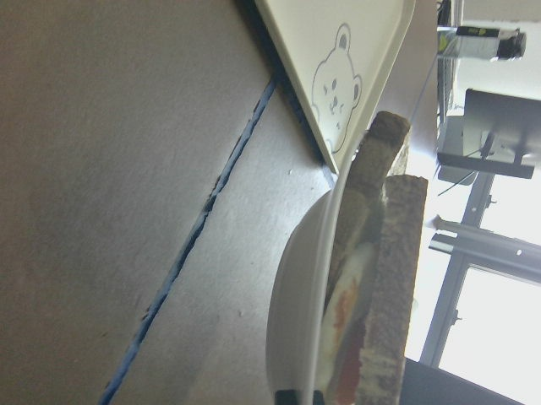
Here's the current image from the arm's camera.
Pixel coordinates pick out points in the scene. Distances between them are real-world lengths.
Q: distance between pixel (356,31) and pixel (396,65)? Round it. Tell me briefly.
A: They're about 14 centimetres apart.
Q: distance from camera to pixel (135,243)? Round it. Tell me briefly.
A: About 20 centimetres from the camera.
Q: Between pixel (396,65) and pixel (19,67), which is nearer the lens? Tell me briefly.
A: Pixel (19,67), I think.
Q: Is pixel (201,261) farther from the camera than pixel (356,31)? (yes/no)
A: No
